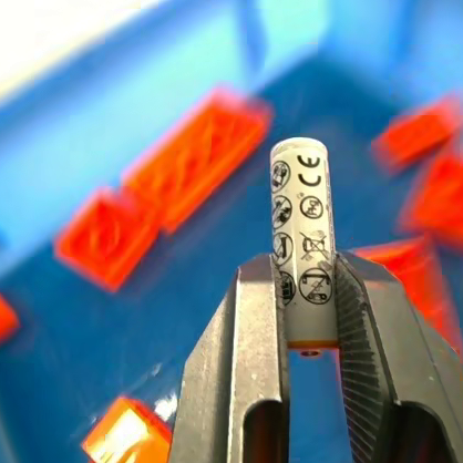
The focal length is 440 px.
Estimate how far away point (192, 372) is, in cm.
6.5
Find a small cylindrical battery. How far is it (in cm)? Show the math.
Location: (302, 214)
Edge pixels: (273, 247), (333, 245)
Apparent size = √((333 − 273)² + (247 − 245)²) = 60 px
Actual size ≈ 1.4 cm
Depth = focal length × actual size ÷ apparent size = 440 × 1.4 ÷ 60 = 10.3 cm
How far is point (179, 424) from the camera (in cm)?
5.8
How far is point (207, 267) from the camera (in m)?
0.163
